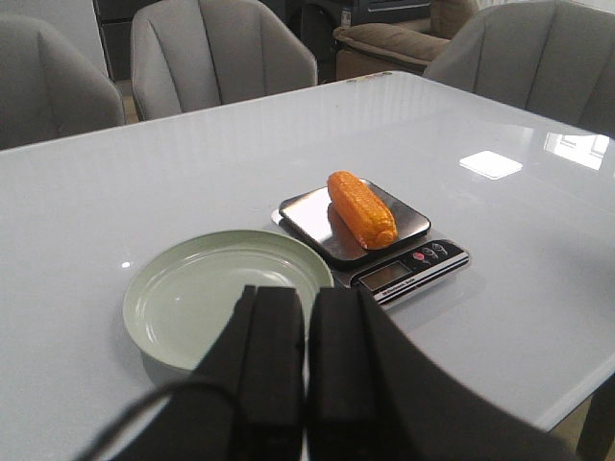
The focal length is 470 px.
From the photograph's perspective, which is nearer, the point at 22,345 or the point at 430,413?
the point at 430,413

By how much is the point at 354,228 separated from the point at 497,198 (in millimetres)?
271

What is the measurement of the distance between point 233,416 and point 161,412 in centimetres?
1.1

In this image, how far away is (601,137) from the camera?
834mm

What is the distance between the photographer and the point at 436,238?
1.752 ft

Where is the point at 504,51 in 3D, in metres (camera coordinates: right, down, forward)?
(0.474, -0.381, 1.146)

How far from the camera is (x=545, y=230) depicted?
1.946 feet

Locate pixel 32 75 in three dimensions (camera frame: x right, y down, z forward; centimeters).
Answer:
(-58.3, -28.2, 100.3)

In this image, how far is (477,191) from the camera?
67.4 cm

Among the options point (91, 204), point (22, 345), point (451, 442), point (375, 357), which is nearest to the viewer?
point (451, 442)

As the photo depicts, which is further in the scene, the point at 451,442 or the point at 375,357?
the point at 375,357

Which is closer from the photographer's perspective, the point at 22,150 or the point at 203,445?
the point at 203,445

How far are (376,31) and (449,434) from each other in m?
1.997

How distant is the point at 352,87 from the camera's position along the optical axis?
1.076 metres

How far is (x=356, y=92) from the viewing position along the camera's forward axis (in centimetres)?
104.3

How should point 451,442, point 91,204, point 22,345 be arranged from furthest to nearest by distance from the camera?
point 91,204 → point 22,345 → point 451,442

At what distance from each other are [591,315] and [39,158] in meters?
0.788

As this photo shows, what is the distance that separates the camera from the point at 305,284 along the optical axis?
48.4 centimetres

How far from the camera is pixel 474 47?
113.7 cm

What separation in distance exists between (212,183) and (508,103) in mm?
851

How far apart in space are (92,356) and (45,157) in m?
0.467

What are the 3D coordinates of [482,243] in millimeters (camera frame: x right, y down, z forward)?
(209, 41, 567)

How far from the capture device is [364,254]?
48.4 centimetres
